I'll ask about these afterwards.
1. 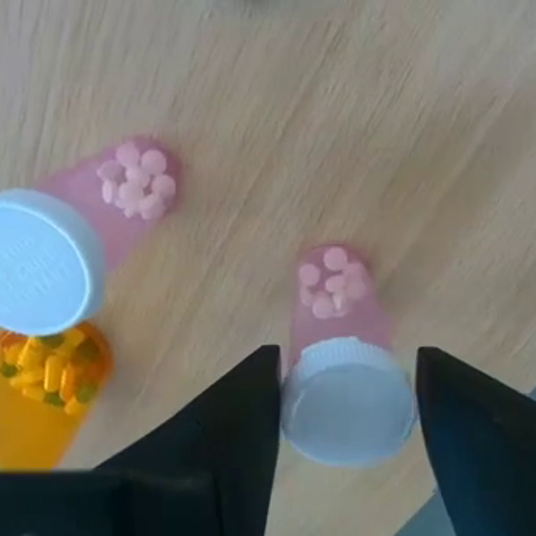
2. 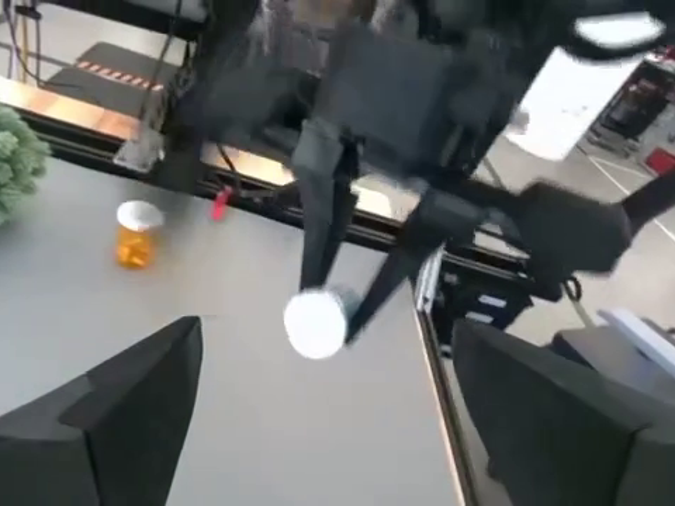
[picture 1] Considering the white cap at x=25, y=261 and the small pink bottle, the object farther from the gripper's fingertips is the white cap.
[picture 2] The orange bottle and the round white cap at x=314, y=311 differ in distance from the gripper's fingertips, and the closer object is the round white cap.
